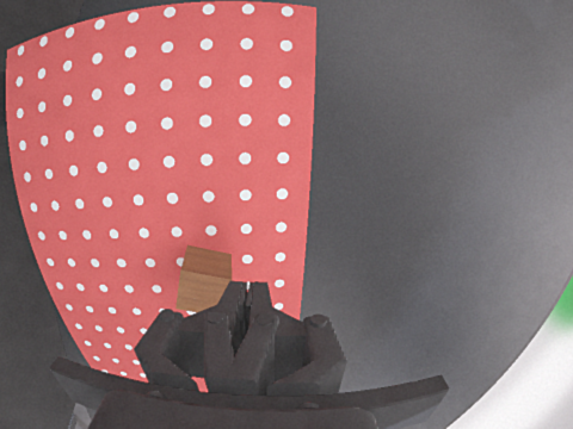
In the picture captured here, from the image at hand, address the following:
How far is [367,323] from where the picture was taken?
27.6 cm

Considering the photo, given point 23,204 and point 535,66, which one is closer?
point 23,204

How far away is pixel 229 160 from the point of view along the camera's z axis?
18.0 centimetres

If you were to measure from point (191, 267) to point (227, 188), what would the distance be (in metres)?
0.061

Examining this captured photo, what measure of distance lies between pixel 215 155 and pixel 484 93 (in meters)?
0.266

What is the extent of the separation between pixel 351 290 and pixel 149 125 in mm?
227

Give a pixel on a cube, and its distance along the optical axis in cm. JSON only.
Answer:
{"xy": [203, 278], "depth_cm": 17.0}

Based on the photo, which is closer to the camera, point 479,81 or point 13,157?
point 13,157

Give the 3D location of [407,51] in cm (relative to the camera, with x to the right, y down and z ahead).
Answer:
(10.0, -13.3, 17.4)

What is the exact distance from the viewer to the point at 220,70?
15.6 cm

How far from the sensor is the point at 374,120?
19.1cm

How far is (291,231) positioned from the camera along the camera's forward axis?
21.1 cm

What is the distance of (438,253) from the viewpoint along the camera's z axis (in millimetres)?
260

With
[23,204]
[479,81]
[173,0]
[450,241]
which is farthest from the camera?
[450,241]

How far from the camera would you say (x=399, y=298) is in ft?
0.891

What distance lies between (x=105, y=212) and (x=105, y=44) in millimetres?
127

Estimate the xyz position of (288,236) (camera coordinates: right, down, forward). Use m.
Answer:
(0.001, 0.018, 0.212)

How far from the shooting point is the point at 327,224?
0.710 ft
